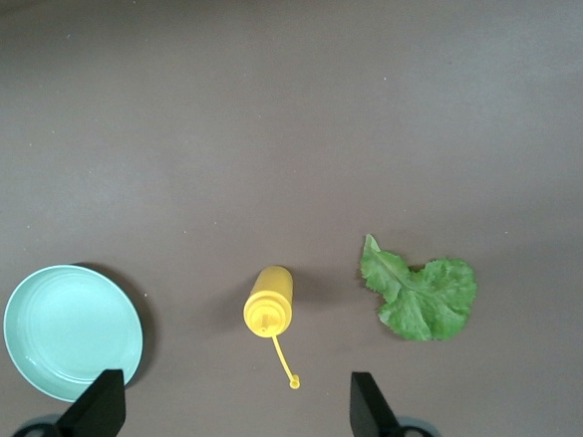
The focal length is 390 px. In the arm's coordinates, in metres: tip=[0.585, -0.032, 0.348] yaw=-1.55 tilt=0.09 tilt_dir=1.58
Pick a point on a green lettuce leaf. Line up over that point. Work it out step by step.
Green lettuce leaf: pixel (429, 301)
Spot straight below the gripper: (280, 255)
Error right in the image ≈ 0.191 m
Error up in the image ≈ -0.058 m
Image right, in the arm's axes = (cos(yaw), sin(yaw)) = (cos(-1.55), sin(-1.55)) = (0.021, -1.000)
Image up, in the arm's axes = (-sin(yaw), cos(yaw)) = (1.000, 0.021)
Move = error right × image right + error up × image up = 0.191 × (0.021, -1.000) + (-0.058) × (1.000, 0.021) = (-0.054, -0.192) m
Goal = tip + move = (0.585, -0.032) + (-0.054, -0.192) = (0.531, -0.224) m
Length of the move = √((-0.054)² + (-0.192)²) = 0.199 m
Already lined up (within 0.02 m)? 0.199 ≥ 0.02, so no
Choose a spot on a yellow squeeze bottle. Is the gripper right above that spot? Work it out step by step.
Yellow squeeze bottle: pixel (269, 304)
Spot straight below the gripper: (280, 255)
Error right in the image ≈ -0.003 m
Error up in the image ≈ -0.024 m
Image right, in the arm's axes = (cos(yaw), sin(yaw)) = (cos(-1.55), sin(-1.55)) = (0.021, -1.000)
Image up, in the arm's axes = (-sin(yaw), cos(yaw)) = (1.000, 0.021)
Move = error right × image right + error up × image up = -0.003 × (0.021, -1.000) + (-0.024) × (1.000, 0.021) = (-0.024, 0.002) m
Goal = tip + move = (0.585, -0.032) + (-0.024, 0.002) = (0.561, -0.030) m
Length of the move = √((-0.024)² + 0.002²) = 0.024 m
Lined up (within 0.02 m)? 0.024 ≥ 0.02, so no
